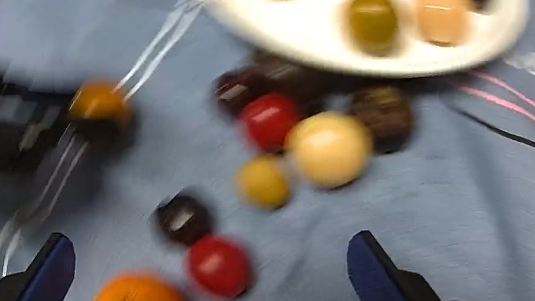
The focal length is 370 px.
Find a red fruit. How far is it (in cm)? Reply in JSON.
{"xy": [219, 268], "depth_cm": 16.3}
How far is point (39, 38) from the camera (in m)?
0.32
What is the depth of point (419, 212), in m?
0.17
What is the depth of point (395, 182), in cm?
18.0
